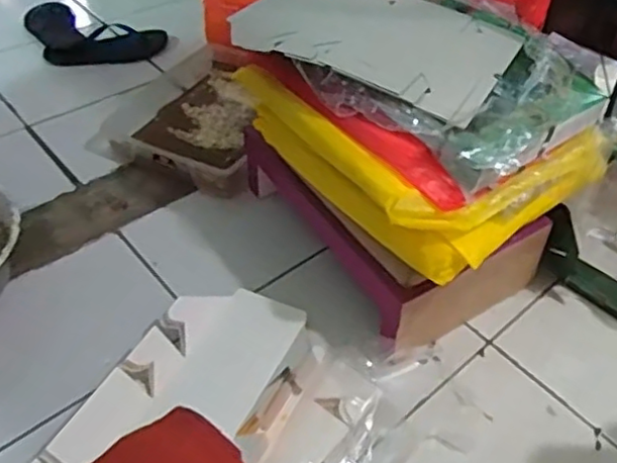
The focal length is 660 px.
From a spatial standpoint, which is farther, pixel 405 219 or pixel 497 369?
pixel 497 369

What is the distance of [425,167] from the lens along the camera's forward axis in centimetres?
79.7

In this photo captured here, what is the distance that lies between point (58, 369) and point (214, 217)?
326mm

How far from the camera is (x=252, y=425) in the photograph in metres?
0.853

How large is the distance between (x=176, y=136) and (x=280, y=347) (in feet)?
1.703

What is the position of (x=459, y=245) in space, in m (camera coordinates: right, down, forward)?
(0.189, 0.015, 0.799)

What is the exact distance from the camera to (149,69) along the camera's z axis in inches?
58.25

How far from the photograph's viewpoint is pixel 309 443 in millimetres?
861

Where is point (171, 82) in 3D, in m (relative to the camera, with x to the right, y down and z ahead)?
(-0.275, -0.311, 1.371)

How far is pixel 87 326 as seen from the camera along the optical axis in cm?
99.5

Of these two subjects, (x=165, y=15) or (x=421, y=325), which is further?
(x=165, y=15)

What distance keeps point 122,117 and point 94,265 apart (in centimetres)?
33.2

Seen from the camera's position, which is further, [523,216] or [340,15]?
[340,15]

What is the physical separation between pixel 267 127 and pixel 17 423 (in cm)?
49.1

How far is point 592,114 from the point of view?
895mm

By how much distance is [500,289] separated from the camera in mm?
1010

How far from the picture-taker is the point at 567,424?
2.904 ft

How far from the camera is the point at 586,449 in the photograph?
85.7 cm

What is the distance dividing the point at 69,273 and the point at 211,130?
38.4 centimetres

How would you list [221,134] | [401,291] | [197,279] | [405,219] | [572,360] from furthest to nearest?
[221,134]
[197,279]
[572,360]
[401,291]
[405,219]

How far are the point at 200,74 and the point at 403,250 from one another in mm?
755

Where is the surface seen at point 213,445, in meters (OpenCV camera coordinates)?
(-0.055, 0.130, 0.441)

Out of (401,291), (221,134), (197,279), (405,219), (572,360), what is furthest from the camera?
(221,134)
